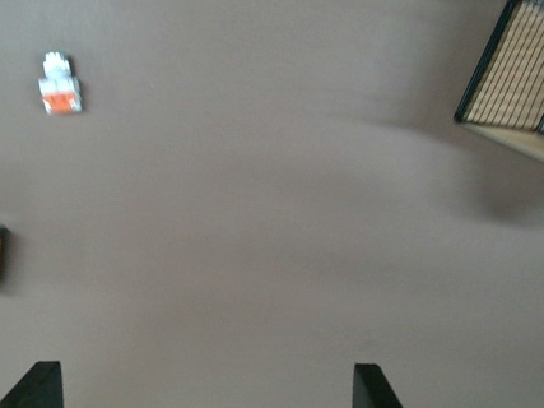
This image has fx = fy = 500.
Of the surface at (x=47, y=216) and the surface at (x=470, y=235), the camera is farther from the surface at (x=470, y=235).
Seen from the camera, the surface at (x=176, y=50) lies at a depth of 561 millimetres.
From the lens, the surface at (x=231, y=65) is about 575 millimetres away.
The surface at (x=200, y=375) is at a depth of 665 millimetres.
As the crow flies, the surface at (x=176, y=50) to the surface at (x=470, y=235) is 448 millimetres.
